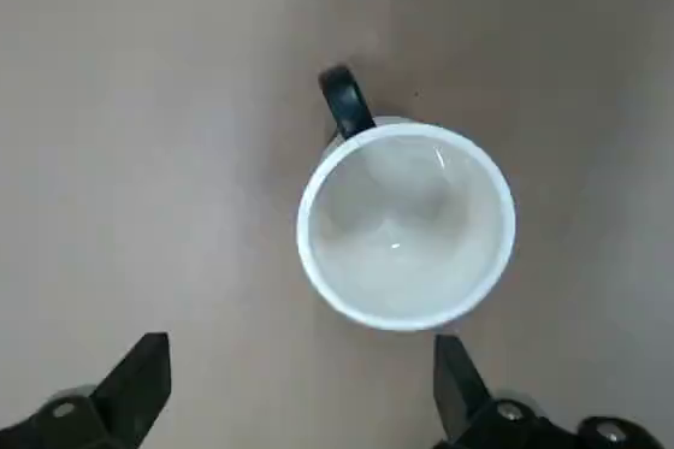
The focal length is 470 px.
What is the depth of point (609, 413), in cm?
32.7
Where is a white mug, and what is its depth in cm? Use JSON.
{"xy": [406, 234], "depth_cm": 29.2}
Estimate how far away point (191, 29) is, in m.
0.263
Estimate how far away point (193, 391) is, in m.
0.321
